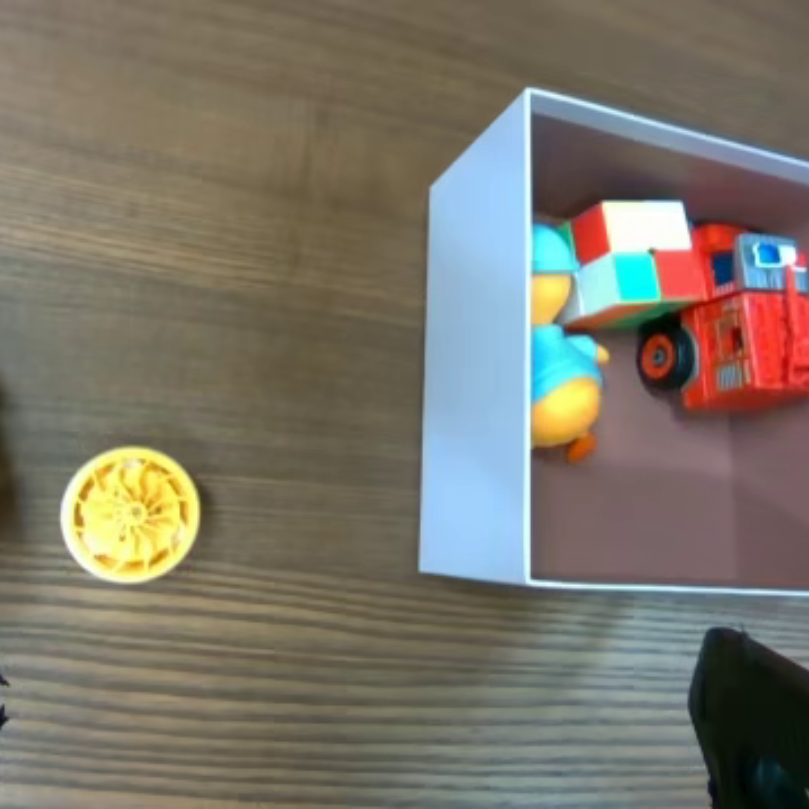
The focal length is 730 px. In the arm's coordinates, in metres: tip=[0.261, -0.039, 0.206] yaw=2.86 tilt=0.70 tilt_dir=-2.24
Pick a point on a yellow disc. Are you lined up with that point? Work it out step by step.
Yellow disc: pixel (129, 504)
Where the gripper would land, going straight down: (183, 580)
Error right in the picture ≈ -0.024 m
Error up in the picture ≈ 0.029 m
Picture right, in the arm's axes = (cos(yaw), sin(yaw)) = (cos(2.86), sin(2.86)) = (-0.961, 0.278)
Picture up, in the arm's axes = (-sin(yaw), cos(yaw)) = (-0.278, -0.961)
Move = error right · picture right + error up · picture up = -0.024 · (-0.961, 0.278) + 0.029 · (-0.278, -0.961) = (0.015, -0.035) m
Target = tip + move = (0.261, -0.039) + (0.015, -0.035) = (0.276, -0.074) m
Length of the move = √(0.015² + (-0.035)²) = 0.038 m
Lined up (within 0.02 m)? 0.038 ≥ 0.02, so no
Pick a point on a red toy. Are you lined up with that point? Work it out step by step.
Red toy: pixel (729, 351)
Where the gripper would land, going straight down: (183, 580)
Error right in the picture ≈ 0.239 m
Error up in the picture ≈ 0.105 m
Picture right, in the arm's axes = (cos(yaw), sin(yaw)) = (cos(2.86), sin(2.86)) = (-0.961, 0.278)
Picture up, in the arm's axes = (-sin(yaw), cos(yaw)) = (-0.278, -0.961)
Move = error right · picture right + error up · picture up = 0.239 · (-0.961, 0.278) + 0.105 · (-0.278, -0.961) = (-0.259, -0.034) m
Target = tip + move = (0.261, -0.039) + (-0.259, -0.034) = (0.002, -0.073) m
Length of the move = √((-0.259)² + (-0.034)²) = 0.261 m
Lined up (within 0.02 m)? 0.261 ≥ 0.02, so no
